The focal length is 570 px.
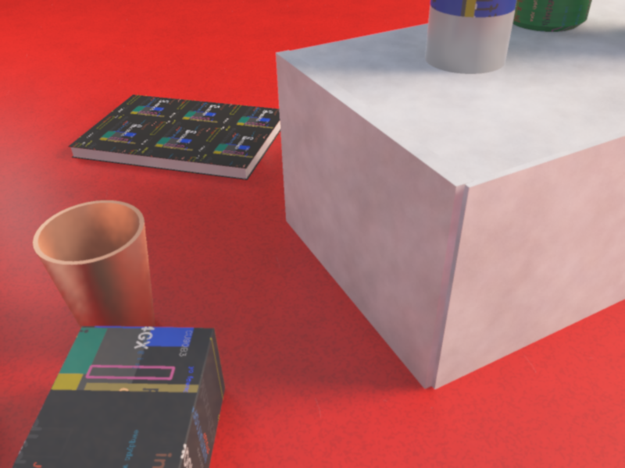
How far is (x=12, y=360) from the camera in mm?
422

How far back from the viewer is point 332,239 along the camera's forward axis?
46.4 cm

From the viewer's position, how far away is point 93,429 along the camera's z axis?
303 mm

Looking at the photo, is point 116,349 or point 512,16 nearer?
point 116,349

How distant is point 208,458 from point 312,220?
217mm

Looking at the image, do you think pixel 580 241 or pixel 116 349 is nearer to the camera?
pixel 116 349

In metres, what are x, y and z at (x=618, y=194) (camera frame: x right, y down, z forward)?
(0.197, -0.025, 0.366)

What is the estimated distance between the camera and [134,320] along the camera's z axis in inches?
16.13

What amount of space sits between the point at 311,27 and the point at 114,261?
0.778m

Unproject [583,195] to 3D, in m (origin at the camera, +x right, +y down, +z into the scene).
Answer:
(0.166, -0.024, 0.347)

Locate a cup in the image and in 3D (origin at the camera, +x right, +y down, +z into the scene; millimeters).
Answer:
(107, 277), at (-134, 28, 371)

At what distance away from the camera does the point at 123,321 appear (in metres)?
0.403

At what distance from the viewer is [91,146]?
0.654 meters

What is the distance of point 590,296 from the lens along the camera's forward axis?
0.428 meters

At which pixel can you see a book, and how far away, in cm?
(182, 136), 66.9 cm

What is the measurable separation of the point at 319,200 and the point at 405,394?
0.545ft

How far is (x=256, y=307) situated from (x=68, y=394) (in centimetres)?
17.0

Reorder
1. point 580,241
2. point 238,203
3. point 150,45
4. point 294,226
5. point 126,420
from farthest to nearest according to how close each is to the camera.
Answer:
point 150,45 → point 238,203 → point 294,226 → point 580,241 → point 126,420

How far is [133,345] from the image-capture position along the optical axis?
349 mm
